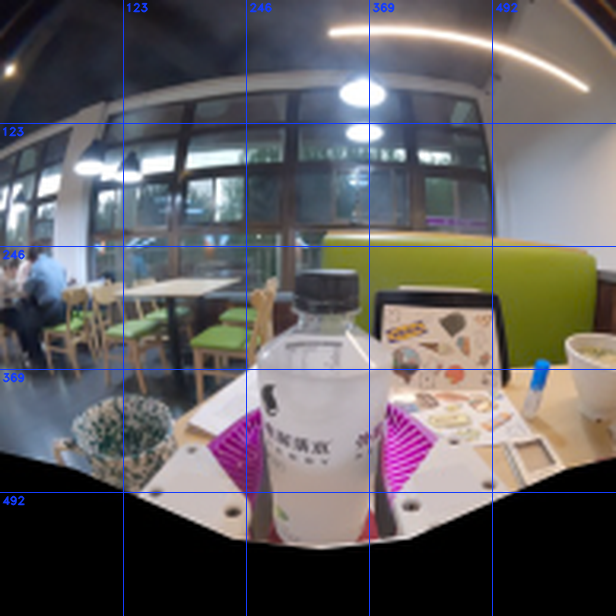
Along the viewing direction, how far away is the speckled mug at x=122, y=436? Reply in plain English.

Roughly 177 millimeters from the viewpoint.

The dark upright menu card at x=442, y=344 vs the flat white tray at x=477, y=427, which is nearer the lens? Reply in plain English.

The flat white tray is closer to the camera.

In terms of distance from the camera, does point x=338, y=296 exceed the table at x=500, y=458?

no

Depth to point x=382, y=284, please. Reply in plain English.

Estimated at 1014 millimeters.

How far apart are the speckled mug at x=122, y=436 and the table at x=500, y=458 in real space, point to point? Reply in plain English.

367 millimeters or so.

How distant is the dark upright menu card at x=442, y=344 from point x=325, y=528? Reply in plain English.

Around 388 millimeters.

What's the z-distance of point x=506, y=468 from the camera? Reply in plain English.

It's about 187 millimeters away.

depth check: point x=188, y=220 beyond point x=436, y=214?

yes

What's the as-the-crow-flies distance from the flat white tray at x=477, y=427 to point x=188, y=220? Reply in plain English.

Close to 3524 millimeters.

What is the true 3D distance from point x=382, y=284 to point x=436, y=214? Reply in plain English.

Roughly 2182 millimeters in a straight line.

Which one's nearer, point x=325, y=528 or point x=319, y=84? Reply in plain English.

Point x=325, y=528 is closer to the camera.

